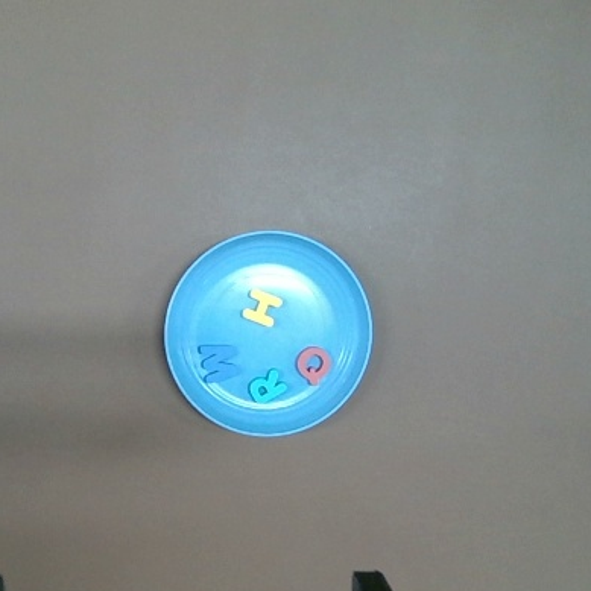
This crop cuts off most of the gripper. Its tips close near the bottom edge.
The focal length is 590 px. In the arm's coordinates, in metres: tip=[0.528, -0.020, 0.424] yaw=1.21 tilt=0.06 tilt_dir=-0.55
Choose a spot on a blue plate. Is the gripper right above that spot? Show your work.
Blue plate: pixel (268, 319)
Going straight down, the gripper lands at: (208, 352)
Offset right in the image ~ 0.059 m
Offset up in the image ~ 0.032 m
Image right, in the arm's axes = (cos(yaw), sin(yaw)) = (cos(1.21), sin(1.21)) = (0.353, 0.936)
Image up, in the arm's axes = (-sin(yaw), cos(yaw)) = (-0.936, 0.353)
Move = offset right * image right + offset up * image up = 0.059 * (0.353, 0.936) + 0.032 * (-0.936, 0.353) = (-0.009, 0.067) m
New position = tip + move = (0.528, -0.020) + (-0.009, 0.067) = (0.519, 0.047) m
Distance to move = sqrt((-0.009)**2 + 0.067**2) = 0.068 m
Lined up (within 0.02 m)? 0.068 >= 0.02, so no
